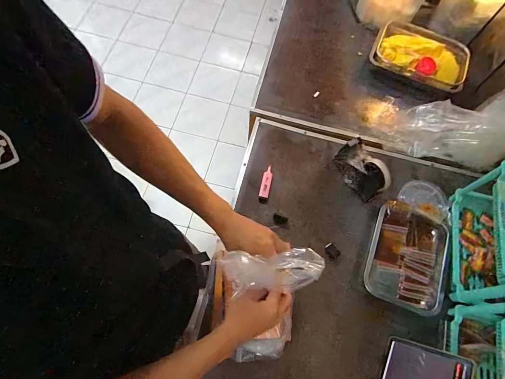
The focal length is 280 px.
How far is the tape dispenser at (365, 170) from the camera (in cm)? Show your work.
Opposite edges: (340, 148), (383, 192)
Real size ~ 16.5 cm
Size in pixels = sqrt((383 - 340)**2 + (192 - 148)**2) = 62 px
Distance = focal length * real size / size in pixels = 280 * 16.5 / 62 = 74.5 cm
